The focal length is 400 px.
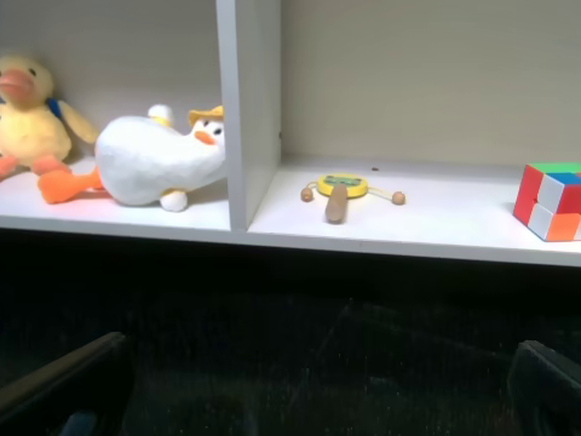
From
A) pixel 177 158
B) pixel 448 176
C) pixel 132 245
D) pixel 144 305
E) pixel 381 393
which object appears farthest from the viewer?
pixel 132 245

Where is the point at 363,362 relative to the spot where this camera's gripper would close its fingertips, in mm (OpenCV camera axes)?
(50, 84, 212)

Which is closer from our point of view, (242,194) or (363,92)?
(242,194)

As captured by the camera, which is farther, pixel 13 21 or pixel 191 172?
pixel 13 21

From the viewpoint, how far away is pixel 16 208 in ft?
1.16

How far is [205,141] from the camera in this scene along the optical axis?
12.80 inches

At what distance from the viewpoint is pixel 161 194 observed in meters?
0.34

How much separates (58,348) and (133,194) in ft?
0.46

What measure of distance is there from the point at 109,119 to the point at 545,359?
18.57 inches

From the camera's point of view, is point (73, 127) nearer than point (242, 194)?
No

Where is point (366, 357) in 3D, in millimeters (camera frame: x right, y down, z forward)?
(61, 113, 314)

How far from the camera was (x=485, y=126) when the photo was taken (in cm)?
41.9

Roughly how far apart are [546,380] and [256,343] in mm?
276

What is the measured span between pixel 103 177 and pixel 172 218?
7.2 centimetres

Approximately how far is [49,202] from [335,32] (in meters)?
0.31

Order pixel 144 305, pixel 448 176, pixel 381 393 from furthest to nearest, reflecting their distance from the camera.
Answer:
pixel 448 176
pixel 144 305
pixel 381 393

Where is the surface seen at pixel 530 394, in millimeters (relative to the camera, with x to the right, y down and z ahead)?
(54, 39, 84)

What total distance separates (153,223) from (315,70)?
0.753 ft

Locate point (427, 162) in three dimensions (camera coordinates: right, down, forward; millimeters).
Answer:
(159, -64, 447)

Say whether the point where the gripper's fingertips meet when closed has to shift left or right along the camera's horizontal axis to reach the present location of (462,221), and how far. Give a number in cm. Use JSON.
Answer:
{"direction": "right", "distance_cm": 14.0}

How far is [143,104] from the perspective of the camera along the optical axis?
440mm

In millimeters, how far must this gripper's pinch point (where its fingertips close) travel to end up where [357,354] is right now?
238

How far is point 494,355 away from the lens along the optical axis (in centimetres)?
31.0

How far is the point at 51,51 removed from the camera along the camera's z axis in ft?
1.41

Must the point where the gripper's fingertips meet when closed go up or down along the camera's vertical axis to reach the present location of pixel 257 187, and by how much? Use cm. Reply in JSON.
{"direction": "up", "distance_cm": 5.8}

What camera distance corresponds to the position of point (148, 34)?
40.9 centimetres

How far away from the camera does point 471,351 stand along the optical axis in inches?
12.39
